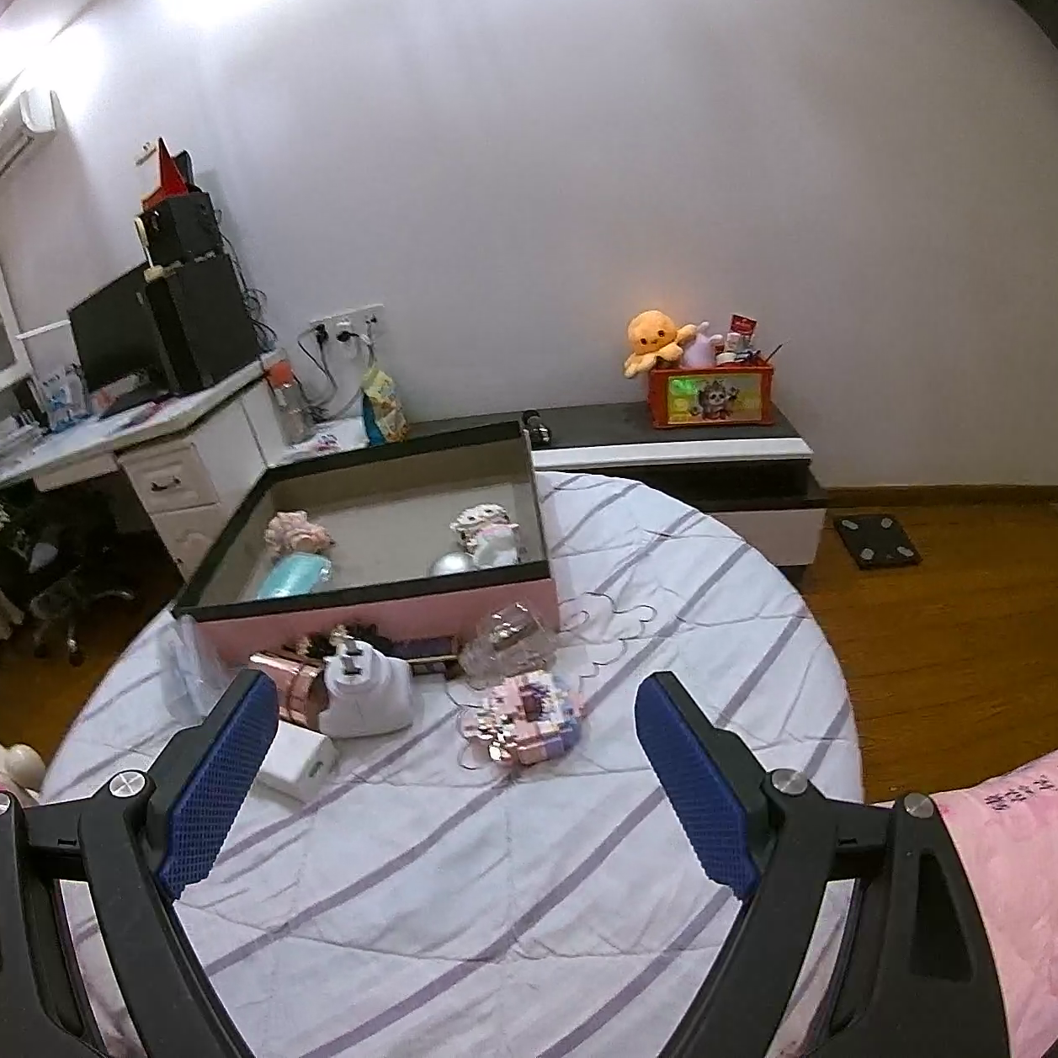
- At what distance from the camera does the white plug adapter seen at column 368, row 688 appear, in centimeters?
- 27.7 cm from the camera.
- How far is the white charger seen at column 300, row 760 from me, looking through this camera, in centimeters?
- Maybe 26.6 cm.
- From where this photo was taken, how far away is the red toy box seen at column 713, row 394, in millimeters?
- Its depth is about 1153 mm.
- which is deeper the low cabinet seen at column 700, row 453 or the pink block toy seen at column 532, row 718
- The low cabinet lies farther out.
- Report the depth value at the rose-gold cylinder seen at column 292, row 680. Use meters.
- The depth is 0.296 m.
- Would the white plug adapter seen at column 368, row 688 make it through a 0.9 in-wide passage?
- no
